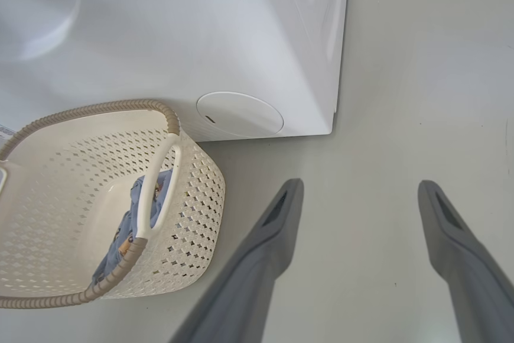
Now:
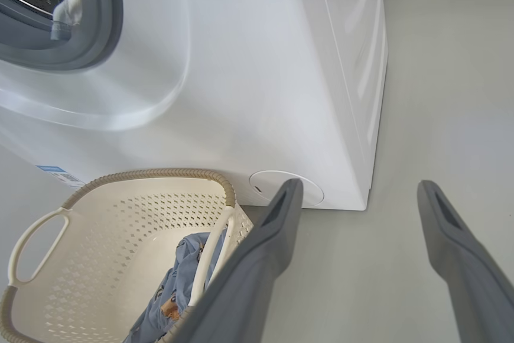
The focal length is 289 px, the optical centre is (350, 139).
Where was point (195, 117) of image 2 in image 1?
[111, 28]
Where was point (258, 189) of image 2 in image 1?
[210, 119]
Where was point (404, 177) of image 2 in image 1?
[371, 98]
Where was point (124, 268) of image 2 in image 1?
[84, 219]
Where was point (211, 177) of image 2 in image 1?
[151, 106]
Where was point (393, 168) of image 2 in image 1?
[360, 91]
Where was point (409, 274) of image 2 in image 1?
[379, 192]
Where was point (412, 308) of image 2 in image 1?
[383, 224]
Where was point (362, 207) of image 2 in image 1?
[327, 131]
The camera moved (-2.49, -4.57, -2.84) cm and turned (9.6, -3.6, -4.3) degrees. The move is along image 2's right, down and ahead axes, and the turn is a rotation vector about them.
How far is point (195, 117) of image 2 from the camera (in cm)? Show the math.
Same point in image 1: (111, 28)
Lens distortion: too large to triangulate
Depth by eye ≈ 30.1 cm
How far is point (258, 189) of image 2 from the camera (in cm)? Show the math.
Same point in image 1: (210, 119)
Lens distortion: small
Corrected for the turn = (210, 119) rotated by (-9.6, 3.6, 4.3) degrees = (232, 158)
Disparity in y = 158 - 189 = -31 px
Pixels from centre = 158 - 139 = 19 px
Depth = (focal length × move down - pixels from centre × move ahead) / disparity = (289 × (-4.57) - 19 × (-2.84)) / (-31) = (-1320.73 - (-53.96)) / (-31) = -1266.77 / (-31) = 40.9 cm
